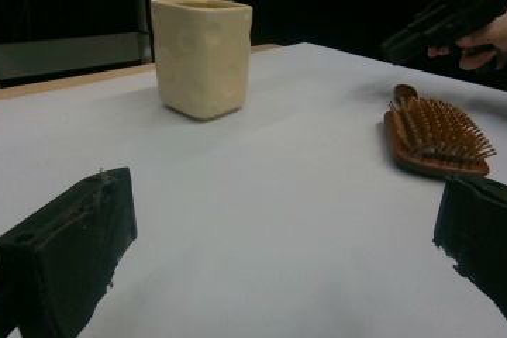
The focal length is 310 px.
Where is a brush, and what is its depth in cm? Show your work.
Location: (435, 133)
Edges: (385, 117), (484, 160)
Size in the image = √((484 - 385)² + (160 - 117)²) = 108 px
True size ≈ 10.1 cm
Depth = focal length × true size / size in the image = 310 × 10.1 / 108 = 29.0 cm
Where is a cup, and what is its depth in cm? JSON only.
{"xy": [200, 57], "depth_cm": 28.5}
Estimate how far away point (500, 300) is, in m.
0.070
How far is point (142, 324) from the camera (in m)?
0.142
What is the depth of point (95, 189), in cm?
7.4
